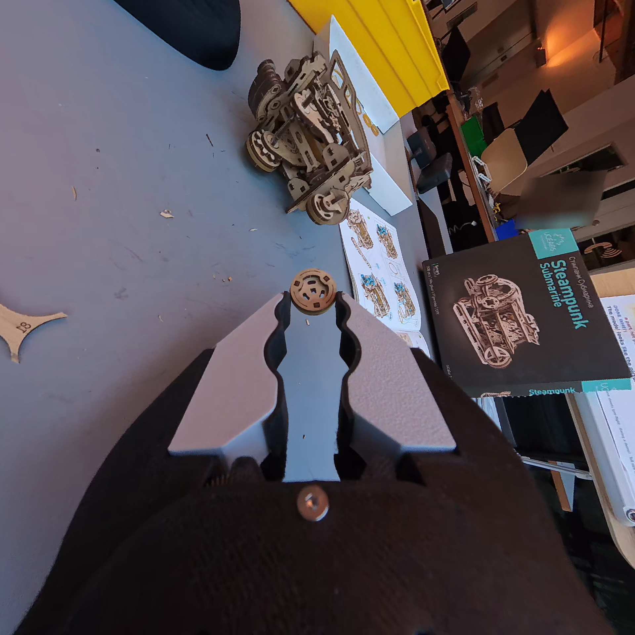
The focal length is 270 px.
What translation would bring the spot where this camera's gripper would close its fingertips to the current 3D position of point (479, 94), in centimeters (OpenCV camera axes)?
(131.1, -179.5, 200.6)

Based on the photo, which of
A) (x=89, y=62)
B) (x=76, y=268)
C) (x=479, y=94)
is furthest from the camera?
(x=479, y=94)

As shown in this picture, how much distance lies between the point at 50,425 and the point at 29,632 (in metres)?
0.076

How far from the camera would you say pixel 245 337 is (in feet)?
0.328

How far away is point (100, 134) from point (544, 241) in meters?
0.439

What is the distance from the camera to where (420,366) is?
87 mm

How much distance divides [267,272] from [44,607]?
165 millimetres

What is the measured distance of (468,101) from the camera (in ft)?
7.056

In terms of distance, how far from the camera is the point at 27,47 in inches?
4.67

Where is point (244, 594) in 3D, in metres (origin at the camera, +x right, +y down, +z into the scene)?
(-0.011, 0.042, 0.040)

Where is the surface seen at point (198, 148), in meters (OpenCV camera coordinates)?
(-0.077, -0.109, 0.171)

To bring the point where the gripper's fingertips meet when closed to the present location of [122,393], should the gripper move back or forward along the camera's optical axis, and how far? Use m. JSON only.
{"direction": "back", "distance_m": 0.042}

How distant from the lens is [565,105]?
13.928 ft

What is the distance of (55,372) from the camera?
98 mm

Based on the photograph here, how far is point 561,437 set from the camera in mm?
953

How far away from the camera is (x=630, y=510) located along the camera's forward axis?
27.1 centimetres

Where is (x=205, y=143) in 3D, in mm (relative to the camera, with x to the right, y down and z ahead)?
(-74, -115, 177)

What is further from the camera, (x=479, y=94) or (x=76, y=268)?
(x=479, y=94)

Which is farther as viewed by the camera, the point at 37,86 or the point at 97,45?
the point at 97,45

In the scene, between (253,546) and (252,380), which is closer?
(253,546)

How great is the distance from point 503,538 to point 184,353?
0.133 m

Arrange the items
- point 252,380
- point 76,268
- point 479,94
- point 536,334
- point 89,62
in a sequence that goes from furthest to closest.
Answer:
point 479,94 > point 536,334 > point 89,62 > point 76,268 > point 252,380

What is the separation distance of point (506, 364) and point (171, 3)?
430 millimetres

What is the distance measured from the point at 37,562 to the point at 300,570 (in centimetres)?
10.3

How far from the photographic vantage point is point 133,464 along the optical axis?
0.198 ft

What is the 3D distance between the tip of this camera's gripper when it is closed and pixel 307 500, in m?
0.112

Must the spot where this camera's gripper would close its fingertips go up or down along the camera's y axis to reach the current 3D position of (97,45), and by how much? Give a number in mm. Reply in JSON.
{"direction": "up", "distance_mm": 131}
